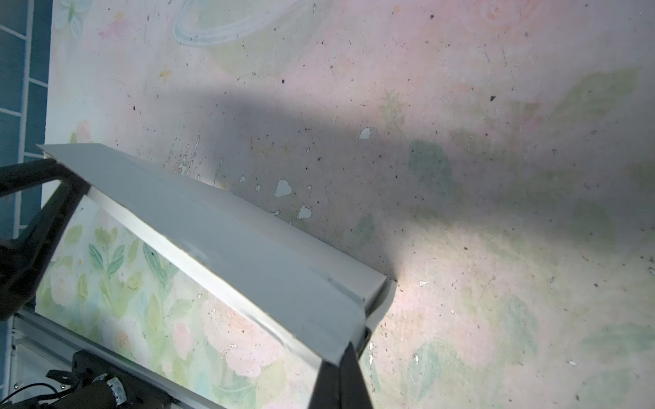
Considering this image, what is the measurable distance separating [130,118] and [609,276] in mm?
544

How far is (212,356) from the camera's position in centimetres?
29.0

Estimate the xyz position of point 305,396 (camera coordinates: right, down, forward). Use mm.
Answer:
(-22, 186, 242)

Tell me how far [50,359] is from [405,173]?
638mm

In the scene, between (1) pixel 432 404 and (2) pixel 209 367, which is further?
(2) pixel 209 367

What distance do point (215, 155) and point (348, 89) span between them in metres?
0.175

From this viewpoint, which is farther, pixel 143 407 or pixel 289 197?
pixel 143 407

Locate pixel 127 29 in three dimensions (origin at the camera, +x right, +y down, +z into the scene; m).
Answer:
(-0.283, -0.233, 0.368)

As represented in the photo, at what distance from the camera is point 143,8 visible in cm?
35.7

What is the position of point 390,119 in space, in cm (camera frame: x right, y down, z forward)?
(5.8, -7.3, 22.3)

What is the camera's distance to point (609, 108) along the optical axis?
167 mm

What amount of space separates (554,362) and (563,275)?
0.062 m

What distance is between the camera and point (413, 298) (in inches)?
8.20

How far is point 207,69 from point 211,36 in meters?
0.037

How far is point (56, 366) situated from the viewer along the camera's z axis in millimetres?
412

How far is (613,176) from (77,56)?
0.677m

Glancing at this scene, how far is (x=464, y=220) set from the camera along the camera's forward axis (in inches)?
7.74

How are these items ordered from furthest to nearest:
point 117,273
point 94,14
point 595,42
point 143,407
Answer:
point 94,14 > point 117,273 > point 143,407 > point 595,42

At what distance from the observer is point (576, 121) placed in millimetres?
173

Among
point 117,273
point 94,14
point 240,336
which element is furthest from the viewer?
point 94,14

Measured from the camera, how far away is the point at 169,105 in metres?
0.331

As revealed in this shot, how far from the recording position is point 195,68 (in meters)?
0.316
